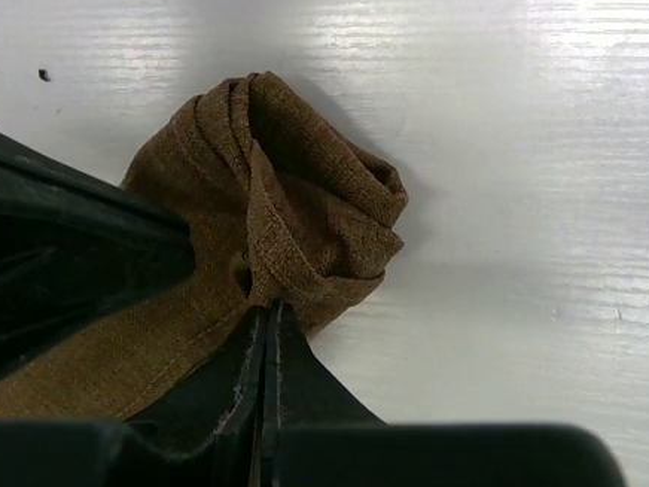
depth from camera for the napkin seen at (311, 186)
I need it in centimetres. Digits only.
16.4

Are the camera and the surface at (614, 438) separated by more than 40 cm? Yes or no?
no

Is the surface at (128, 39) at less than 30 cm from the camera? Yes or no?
yes

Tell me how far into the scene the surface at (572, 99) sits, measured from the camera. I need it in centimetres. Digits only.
16.5

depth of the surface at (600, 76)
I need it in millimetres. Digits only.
162

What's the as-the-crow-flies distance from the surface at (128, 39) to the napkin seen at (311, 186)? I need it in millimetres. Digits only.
86

